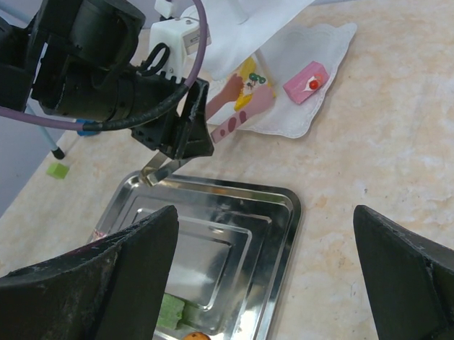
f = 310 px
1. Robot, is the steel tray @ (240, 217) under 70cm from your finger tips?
Yep.
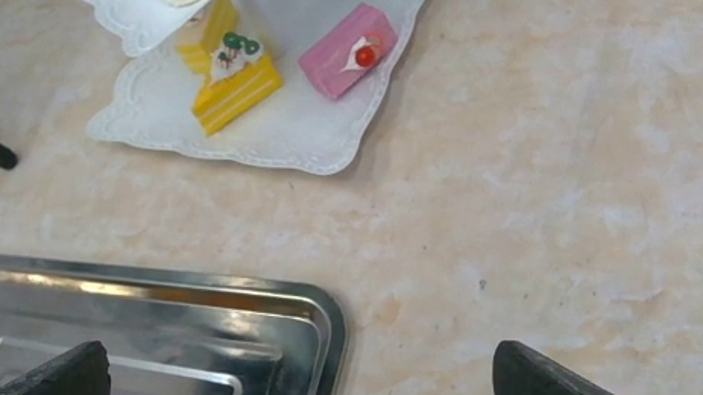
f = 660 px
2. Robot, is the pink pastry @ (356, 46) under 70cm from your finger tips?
Yep.
